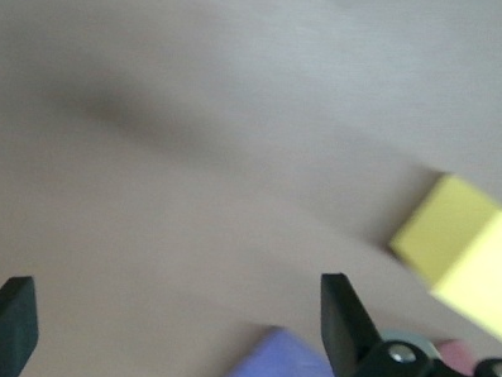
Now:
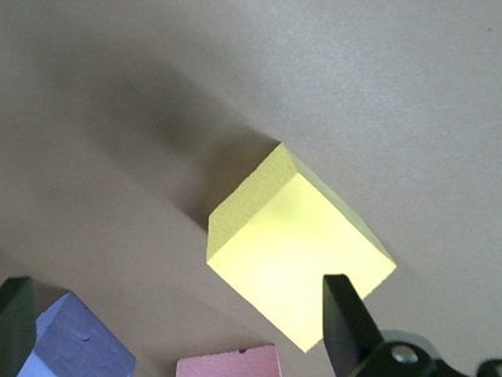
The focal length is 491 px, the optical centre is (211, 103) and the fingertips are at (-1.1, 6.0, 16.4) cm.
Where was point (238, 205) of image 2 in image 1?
[435, 232]
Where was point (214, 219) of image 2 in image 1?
[407, 244]
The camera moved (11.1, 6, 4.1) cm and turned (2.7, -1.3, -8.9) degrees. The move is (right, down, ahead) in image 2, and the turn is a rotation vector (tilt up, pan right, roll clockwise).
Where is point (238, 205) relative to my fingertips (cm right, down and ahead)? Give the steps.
Same point in image 1: (435, 232)
Lens distortion: small
Corrected for the turn = (435, 232) rotated by (-2.7, 1.3, 8.9) degrees = (427, 294)
Disparity in x = 427 - 238 = 189 px
Pixels from centre = 427 - 211 = 216 px
Depth = (focal length * move right - pixels from centre * move ahead) / disparity = (491 * 11.1 - 216 * 4.1) / 189 = (5450.1 - 885.6) / 189 = 4564.5 / 189 = 24.2 cm
Right of the camera = (x - centre x) * depth / focal length = (238 - 211) * 24.2 / 491 = 1.3 cm
Down from the camera = (y - centre y) * depth / focal length = (205 - 103) * 24.2 / 491 = 5.0 cm
Offset = (right, down, depth) - fingertips = (1.3, 5.0, 24.2) - (-1.1, 6.0, 16.4) = (2.4, -1.0, 7.8) cm
Between the fingers? no
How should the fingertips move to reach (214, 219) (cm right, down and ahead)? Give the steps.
Same point in image 1: (407, 244)
Lens distortion: small
Corrected for the turn = (407, 244) rotated by (-2.7, 1.3, 8.9) degrees = (397, 301)
Disparity in x = 397 - 214 = 183 px
Pixels from centre = 397 - 211 = 186 px
Depth = (focal length * move right - pixels from centre * move ahead) / disparity = (491 * 11.1 - 186 * 4.1) / 183 = (5450.1 - 762.6) / 183 = 4687.5 / 183 = 25.6 cm
Right of the camera = (x - centre x) * depth / focal length = (214 - 211) * 25.6 / 491 = 0.2 cm
Down from the camera = (y - centre y) * depth / focal length = (219 - 103) * 25.6 / 491 = 6.0 cm
Offset = (right, down, depth) - fingertips = (0.2, 6.0, 25.6) - (-1.1, 6.0, 16.4) = (1.3, 0.0, 9.2) cm
Between the fingers? no
